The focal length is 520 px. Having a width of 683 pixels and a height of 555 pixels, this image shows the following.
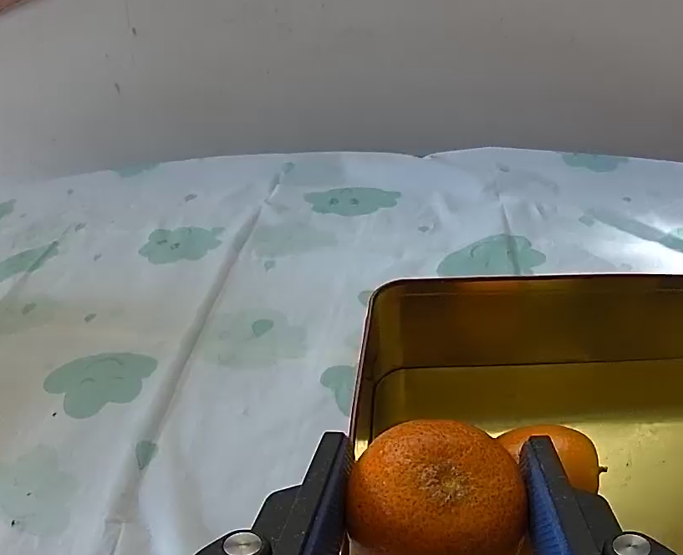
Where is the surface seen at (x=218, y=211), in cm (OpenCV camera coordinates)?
(-9.2, -4.9, 37.3)

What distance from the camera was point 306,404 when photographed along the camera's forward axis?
21.6 cm

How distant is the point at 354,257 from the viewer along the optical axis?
1.001 ft

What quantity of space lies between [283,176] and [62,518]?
0.299 metres

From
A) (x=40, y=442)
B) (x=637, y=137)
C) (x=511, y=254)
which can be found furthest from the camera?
(x=637, y=137)

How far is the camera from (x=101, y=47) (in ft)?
1.777

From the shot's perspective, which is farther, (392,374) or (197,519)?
(392,374)

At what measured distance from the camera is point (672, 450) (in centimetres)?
16.7

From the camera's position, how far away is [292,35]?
1.663ft

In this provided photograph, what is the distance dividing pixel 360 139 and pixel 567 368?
0.405 m

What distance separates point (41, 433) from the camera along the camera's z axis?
0.703 feet

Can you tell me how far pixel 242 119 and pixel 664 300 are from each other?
0.497 m

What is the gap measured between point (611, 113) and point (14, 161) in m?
0.807

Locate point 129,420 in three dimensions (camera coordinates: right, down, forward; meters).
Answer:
(-0.100, 0.063, 0.217)

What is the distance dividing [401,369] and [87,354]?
17.3 centimetres

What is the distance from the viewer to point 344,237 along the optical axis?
32.4cm

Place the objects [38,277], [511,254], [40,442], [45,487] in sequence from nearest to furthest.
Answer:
[45,487] < [40,442] < [511,254] < [38,277]

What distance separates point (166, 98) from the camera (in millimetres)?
569

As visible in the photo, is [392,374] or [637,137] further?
[637,137]

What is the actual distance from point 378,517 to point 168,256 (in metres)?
0.273

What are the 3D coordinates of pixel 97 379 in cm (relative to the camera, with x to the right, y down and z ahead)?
(-12.8, 4.9, 24.1)

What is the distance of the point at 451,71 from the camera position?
1.631 ft
